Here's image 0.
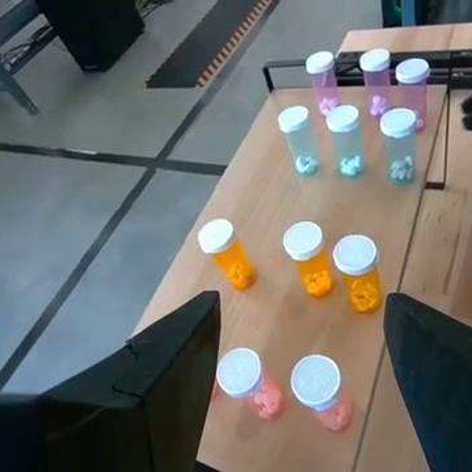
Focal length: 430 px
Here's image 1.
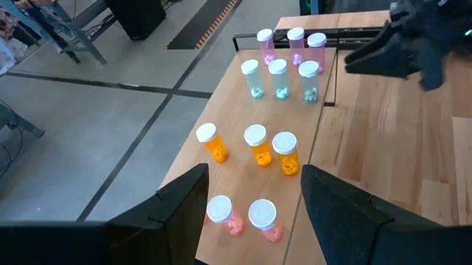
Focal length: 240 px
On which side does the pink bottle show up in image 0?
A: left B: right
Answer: B: right
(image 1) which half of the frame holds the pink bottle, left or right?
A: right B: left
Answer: A: right
